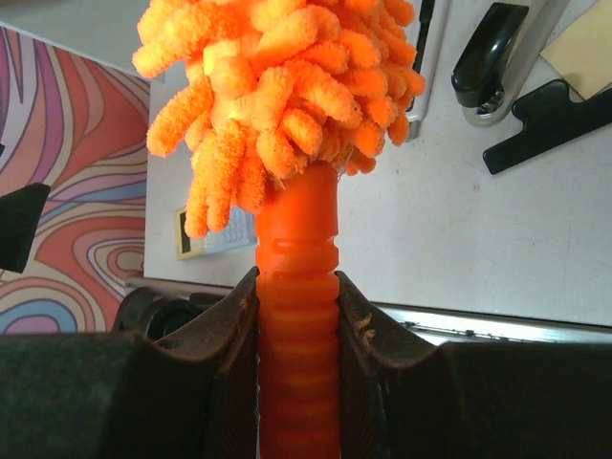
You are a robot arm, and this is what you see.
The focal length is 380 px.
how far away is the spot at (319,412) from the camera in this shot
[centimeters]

10.2 centimeters

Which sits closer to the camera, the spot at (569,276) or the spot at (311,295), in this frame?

the spot at (311,295)

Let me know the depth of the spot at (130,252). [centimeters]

69.7 centimeters

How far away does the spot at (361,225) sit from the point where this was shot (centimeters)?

37.8 centimeters

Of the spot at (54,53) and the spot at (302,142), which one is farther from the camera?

the spot at (54,53)

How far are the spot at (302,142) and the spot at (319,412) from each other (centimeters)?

7.1 centimeters

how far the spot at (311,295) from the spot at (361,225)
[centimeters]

28.0 centimeters

